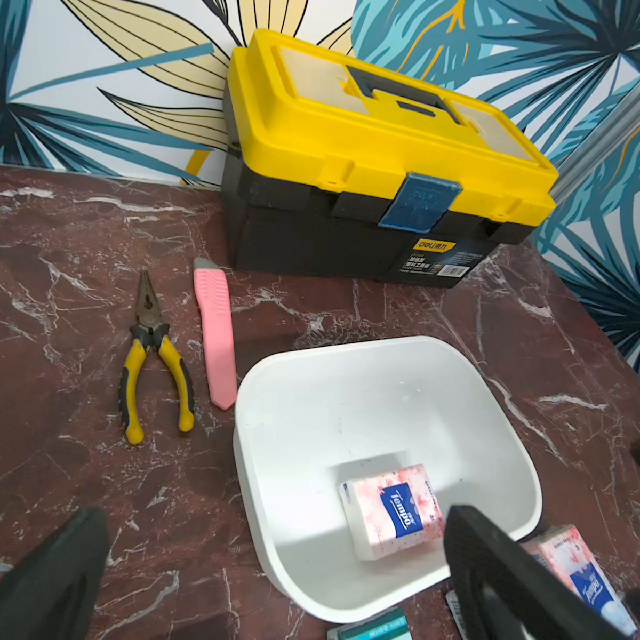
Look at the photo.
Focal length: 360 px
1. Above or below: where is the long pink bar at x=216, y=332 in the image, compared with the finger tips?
Above.
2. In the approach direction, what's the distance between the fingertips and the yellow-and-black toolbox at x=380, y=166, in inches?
10.9 inches.
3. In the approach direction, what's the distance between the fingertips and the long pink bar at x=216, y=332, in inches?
9.4 inches.
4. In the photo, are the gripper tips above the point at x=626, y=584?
Yes.
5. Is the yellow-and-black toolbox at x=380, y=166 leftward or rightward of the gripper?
Right.
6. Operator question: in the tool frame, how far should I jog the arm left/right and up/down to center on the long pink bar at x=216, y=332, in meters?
Left 0.056 meters, down 0.078 meters.
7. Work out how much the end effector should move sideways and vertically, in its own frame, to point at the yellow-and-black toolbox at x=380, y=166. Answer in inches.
Right 3.7 inches, up 2.2 inches.
